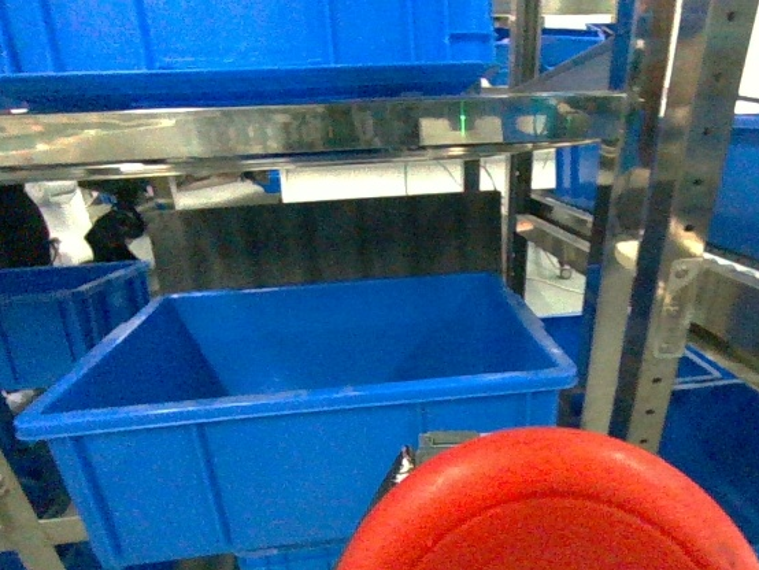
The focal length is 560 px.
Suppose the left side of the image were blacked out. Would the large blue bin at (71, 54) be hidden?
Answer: yes
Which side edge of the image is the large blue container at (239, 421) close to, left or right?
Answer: left
